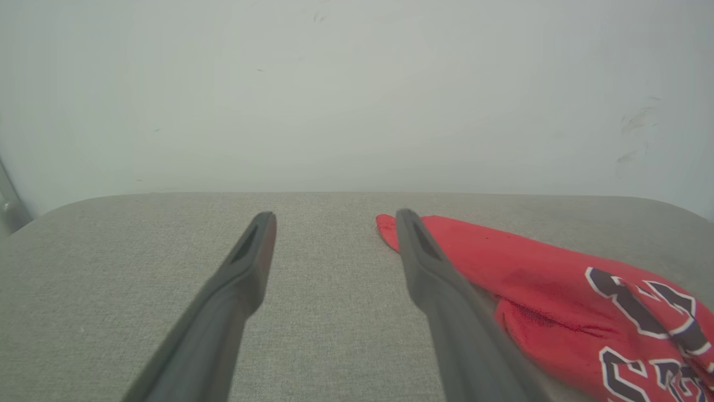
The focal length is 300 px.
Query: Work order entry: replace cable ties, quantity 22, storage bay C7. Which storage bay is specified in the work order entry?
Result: Storage bay C7
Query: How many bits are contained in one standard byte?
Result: Eight bits
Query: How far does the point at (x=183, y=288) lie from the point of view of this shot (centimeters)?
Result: Close to 27.7 centimeters.
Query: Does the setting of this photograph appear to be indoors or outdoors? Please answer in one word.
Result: Indoors
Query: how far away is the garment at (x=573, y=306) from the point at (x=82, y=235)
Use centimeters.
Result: ~51.0 centimeters
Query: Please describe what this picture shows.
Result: The picture shows two gripper fingers above a grey surface, with a red fabric item bearing black and white lettering lying to the right and a pale wall behind.
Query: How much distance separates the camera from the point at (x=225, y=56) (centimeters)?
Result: 53.5 centimeters.
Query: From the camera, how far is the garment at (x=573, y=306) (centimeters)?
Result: Somewhere near 22.8 centimeters.
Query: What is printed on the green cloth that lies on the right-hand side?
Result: The cloth on the right is red rather than green, and it bears black lettering outlined in white.
